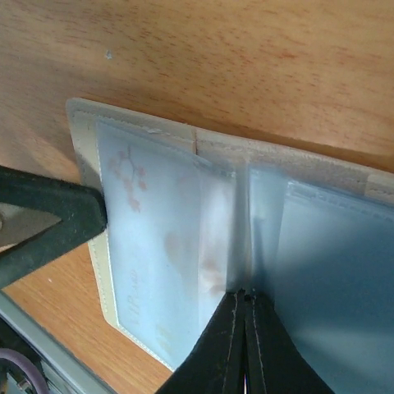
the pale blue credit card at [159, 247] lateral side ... left
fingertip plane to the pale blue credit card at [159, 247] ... 2 centimetres
